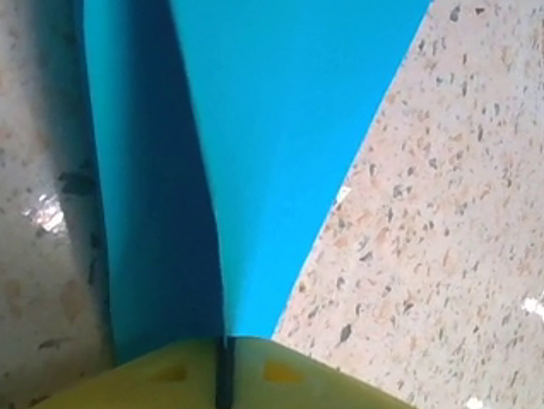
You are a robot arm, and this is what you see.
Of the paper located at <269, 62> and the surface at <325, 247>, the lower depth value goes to the paper located at <269, 62>.
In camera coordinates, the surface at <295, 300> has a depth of 0.122m.
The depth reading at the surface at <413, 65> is 0.135m.
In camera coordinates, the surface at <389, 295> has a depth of 0.148m.
